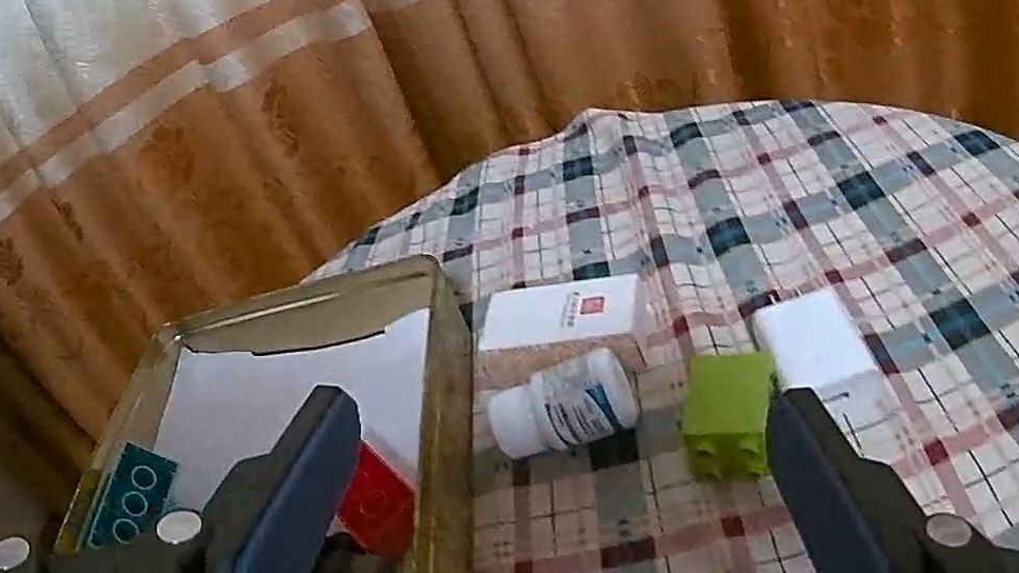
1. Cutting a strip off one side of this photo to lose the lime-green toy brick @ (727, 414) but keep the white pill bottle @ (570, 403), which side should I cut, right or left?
right
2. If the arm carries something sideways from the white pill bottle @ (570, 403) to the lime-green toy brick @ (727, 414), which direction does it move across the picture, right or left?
right
